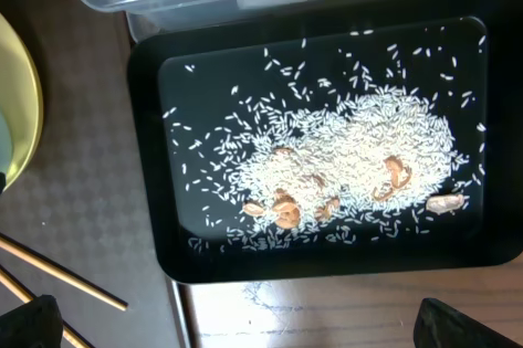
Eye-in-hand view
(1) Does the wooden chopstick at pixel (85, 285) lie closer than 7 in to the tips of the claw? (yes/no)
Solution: No.
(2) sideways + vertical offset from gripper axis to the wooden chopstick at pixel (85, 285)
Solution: 5.5 in to the left, 5.7 in down.
